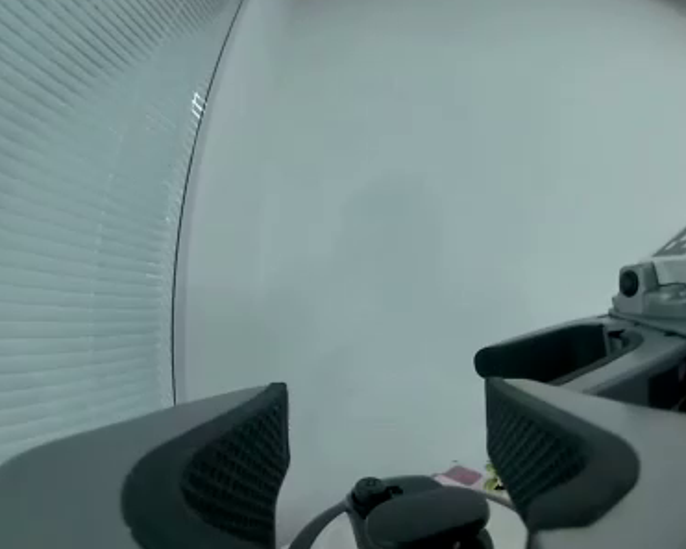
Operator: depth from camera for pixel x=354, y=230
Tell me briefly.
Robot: Roughly 74.1 cm.
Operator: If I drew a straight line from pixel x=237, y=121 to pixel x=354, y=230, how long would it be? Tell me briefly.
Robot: Close to 43.8 cm.
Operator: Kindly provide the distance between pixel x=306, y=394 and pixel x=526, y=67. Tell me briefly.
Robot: 124.2 cm or so.
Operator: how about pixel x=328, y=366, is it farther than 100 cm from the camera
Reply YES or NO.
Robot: NO.
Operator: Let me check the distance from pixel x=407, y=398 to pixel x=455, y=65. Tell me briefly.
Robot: Best guess: 102.7 cm.
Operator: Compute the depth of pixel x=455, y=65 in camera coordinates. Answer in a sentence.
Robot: The camera is 71.7 cm from pixel x=455, y=65.
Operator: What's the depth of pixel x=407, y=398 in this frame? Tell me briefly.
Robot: 68.0 cm.
